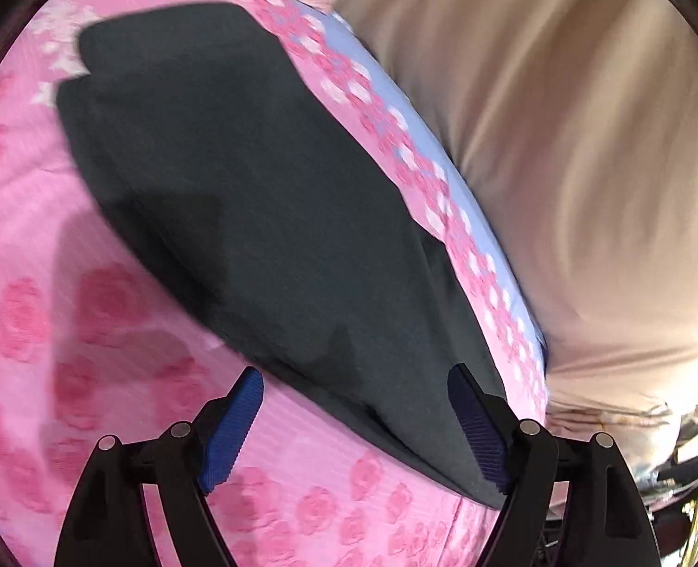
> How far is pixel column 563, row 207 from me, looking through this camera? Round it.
36 centimetres.
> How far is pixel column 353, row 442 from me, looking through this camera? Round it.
18 centimetres.
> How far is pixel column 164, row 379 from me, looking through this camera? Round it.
11 centimetres.
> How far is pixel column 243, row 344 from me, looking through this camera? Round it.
14 centimetres.
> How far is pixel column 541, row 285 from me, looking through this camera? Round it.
51 centimetres.
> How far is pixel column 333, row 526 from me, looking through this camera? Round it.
14 centimetres.
